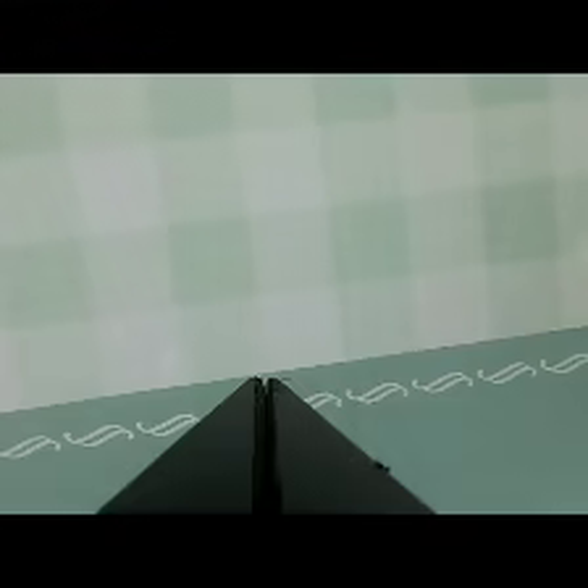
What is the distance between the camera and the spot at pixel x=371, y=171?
~30.8 centimetres
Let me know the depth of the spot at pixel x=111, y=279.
~29.7 centimetres
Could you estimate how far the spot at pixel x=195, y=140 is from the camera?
~29.7 centimetres
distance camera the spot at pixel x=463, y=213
~31.6 centimetres
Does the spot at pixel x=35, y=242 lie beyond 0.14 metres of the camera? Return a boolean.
true
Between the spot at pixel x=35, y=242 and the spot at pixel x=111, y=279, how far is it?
~3.8 centimetres
